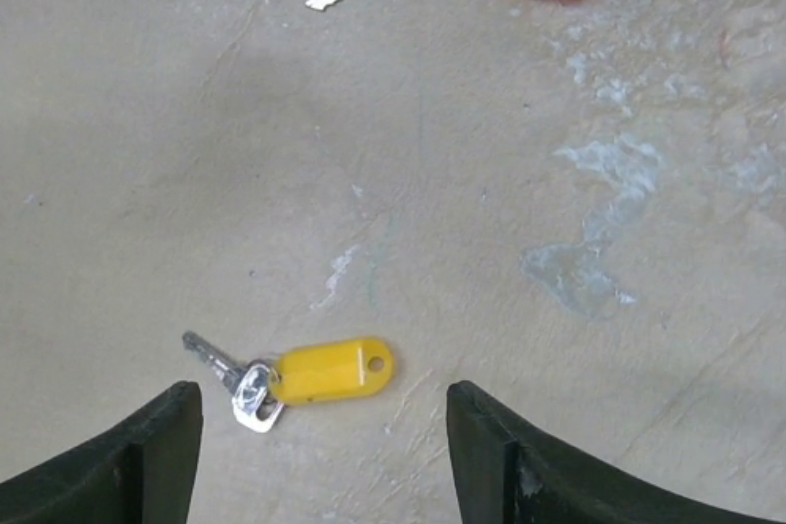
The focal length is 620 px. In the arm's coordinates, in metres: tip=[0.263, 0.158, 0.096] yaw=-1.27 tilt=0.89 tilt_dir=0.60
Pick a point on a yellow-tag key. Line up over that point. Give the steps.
Yellow-tag key: at (314, 371)
Going straight down, the gripper lands at: (406, 358)
Error right in the image ≈ -0.033 m
Error up in the image ≈ -0.004 m
Image right, in the arm's axes = (cos(yaw), sin(yaw)) = (cos(-1.27), sin(-1.27)) = (0.296, -0.955)
Image up, in the arm's axes = (-sin(yaw), cos(yaw)) = (0.955, 0.296)
Move = error right × image right + error up × image up = -0.033 × (0.296, -0.955) + (-0.004) × (0.955, 0.296) = (-0.014, 0.030) m
New position = tip + move = (0.263, 0.158) + (-0.014, 0.030) = (0.249, 0.188) m
Length of the move = √((-0.014)² + 0.030²) = 0.033 m
Lined up to begin with (within 0.02 m)? 0.033 ≥ 0.02, so no
